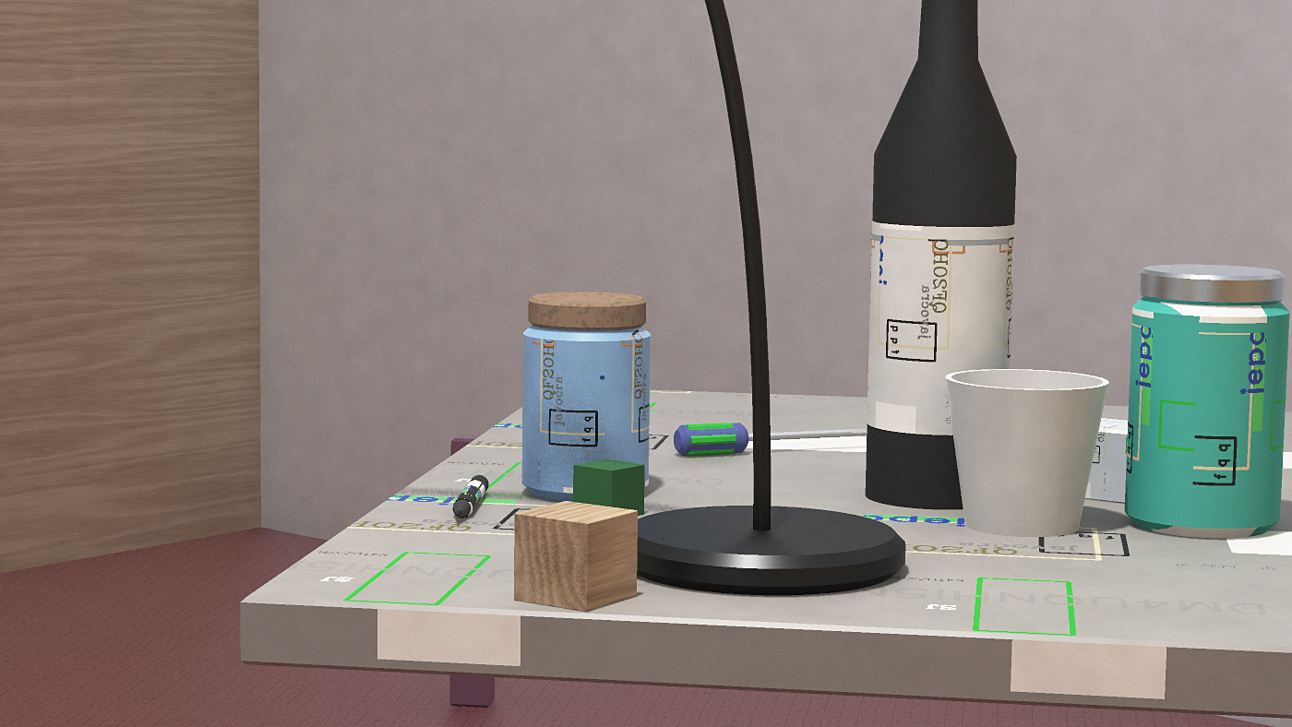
Question: camera to the point at 765,496 distance pls
Answer: 116 centimeters.

Question: Which one is more distant from the lens: the block at 610,484 or the point at 1042,314?
Answer: The point at 1042,314.

Question: Which of the two, the point at 1057,470 or the point at 451,251, is further from the camera?
Answer: The point at 451,251.

Question: Need depth of the point at 1263,345 from the camera.
Answer: 124 centimeters.

